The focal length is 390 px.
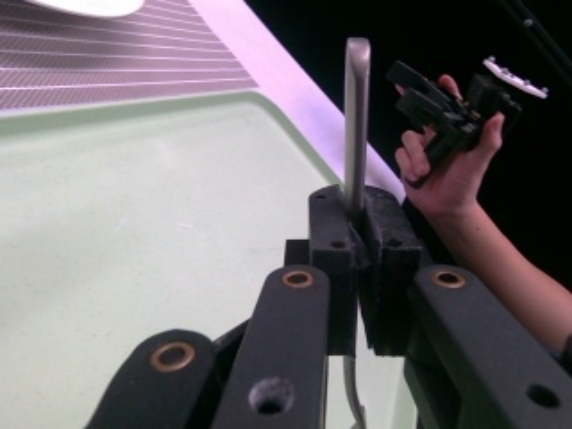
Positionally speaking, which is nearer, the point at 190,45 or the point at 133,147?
the point at 133,147

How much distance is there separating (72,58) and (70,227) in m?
0.132

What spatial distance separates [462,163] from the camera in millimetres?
428

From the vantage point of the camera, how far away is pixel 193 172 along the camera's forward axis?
260 mm

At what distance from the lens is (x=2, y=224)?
158 mm

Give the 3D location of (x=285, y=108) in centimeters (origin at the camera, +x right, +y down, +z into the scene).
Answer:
(0.0, -12.3, 45.1)

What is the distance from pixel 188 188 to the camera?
0.247 m

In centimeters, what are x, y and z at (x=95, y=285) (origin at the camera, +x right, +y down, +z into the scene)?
(-8.1, 3.0, 16.9)

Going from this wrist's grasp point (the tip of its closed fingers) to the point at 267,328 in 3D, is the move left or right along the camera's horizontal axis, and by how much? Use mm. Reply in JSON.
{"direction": "left", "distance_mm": 19}

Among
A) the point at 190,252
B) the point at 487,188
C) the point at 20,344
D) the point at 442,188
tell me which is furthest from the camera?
the point at 487,188

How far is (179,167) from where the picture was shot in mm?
253

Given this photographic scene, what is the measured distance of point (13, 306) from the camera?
14.4 cm

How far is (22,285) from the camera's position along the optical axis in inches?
5.91

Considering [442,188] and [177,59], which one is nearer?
[177,59]

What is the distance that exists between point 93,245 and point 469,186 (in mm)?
399

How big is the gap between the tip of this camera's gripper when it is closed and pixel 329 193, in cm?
1.0

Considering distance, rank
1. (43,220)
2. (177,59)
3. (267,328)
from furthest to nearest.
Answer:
(177,59) > (43,220) > (267,328)

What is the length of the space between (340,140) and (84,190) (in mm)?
374

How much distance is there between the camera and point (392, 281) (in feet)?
0.258

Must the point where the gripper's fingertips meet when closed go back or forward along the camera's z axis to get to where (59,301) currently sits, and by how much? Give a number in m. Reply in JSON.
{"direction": "forward", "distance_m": 0.045}

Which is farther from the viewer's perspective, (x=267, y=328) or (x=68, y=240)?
(x=68, y=240)

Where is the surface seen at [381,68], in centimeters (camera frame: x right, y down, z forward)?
(27.9, -42.4, 111.3)

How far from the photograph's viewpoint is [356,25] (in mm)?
1090

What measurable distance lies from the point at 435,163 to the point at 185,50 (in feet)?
0.978

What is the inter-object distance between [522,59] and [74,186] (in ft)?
3.775

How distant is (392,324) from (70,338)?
127 mm

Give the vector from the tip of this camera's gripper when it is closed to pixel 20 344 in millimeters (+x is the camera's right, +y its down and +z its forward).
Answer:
(-108, 43, 28)
